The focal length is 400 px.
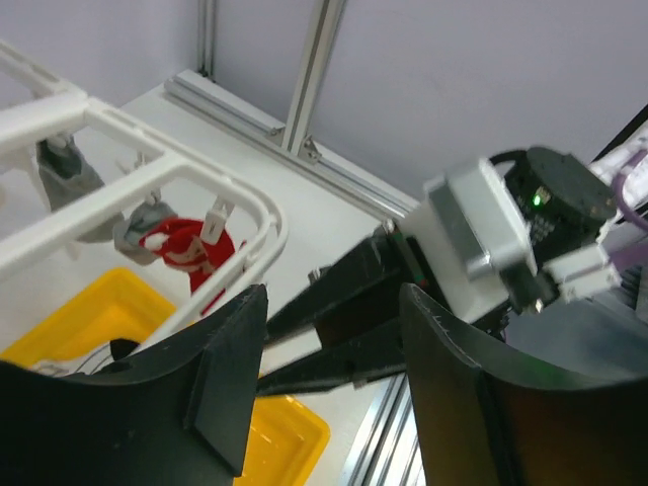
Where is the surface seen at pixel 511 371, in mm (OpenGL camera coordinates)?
(33, -23, -70)

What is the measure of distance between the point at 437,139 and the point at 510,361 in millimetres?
806

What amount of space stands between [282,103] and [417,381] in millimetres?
908

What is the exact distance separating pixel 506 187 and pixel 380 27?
0.628 metres

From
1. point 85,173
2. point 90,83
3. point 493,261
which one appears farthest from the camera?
point 90,83

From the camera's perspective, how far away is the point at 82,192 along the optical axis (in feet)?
1.237

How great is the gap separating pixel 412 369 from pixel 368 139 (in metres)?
0.825

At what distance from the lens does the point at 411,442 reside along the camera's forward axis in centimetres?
57.8

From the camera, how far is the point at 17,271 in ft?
0.574

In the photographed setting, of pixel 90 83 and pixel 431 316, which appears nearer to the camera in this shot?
pixel 431 316

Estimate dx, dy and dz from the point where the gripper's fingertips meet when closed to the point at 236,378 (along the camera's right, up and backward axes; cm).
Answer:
(-2.5, -1.6, 4.5)

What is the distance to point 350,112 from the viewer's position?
34.18 inches

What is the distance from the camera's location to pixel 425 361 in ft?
0.345

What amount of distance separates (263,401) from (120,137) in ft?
1.314

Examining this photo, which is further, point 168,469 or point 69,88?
point 69,88

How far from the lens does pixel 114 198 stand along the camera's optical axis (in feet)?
0.691

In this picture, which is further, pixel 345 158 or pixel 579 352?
pixel 345 158

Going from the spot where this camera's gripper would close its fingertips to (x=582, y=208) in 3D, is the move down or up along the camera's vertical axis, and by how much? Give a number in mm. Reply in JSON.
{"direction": "up", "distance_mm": 37}

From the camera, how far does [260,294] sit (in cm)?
13.6

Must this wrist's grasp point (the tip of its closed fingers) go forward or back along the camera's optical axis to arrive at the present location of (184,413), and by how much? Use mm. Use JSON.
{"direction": "back", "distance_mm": 79}

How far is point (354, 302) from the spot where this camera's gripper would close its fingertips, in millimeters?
56

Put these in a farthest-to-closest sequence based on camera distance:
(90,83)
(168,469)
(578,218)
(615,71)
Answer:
(90,83)
(615,71)
(578,218)
(168,469)

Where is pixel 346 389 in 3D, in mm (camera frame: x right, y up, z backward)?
(27, -221, -599)

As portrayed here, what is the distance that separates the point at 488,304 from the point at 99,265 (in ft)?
1.997

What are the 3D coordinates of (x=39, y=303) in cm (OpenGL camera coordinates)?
(-40.8, -8.4, -55.2)

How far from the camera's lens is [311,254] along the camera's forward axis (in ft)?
2.373

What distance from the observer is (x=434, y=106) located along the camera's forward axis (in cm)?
77.9
